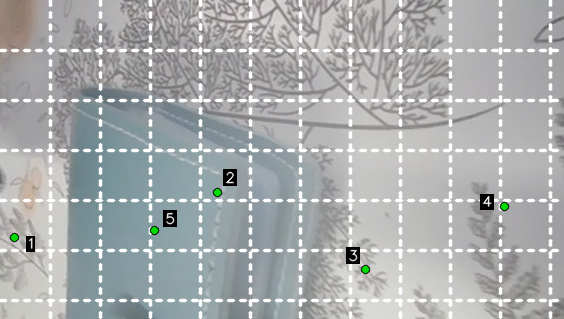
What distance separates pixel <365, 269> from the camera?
0.112 m
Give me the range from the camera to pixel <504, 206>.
0.092 m
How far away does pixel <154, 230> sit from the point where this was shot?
0.125 m
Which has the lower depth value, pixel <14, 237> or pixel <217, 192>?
pixel <217, 192>
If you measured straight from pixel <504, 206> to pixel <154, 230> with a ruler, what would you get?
0.068 m
